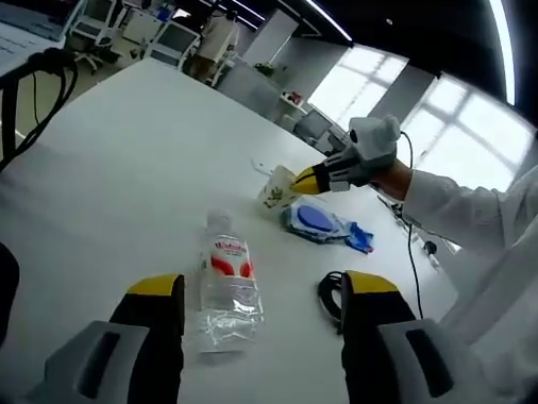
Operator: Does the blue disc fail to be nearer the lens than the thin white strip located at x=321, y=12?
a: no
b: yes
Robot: a
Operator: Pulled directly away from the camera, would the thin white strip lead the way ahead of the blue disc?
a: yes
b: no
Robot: a
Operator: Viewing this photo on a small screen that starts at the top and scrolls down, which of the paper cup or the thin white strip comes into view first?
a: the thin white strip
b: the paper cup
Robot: a
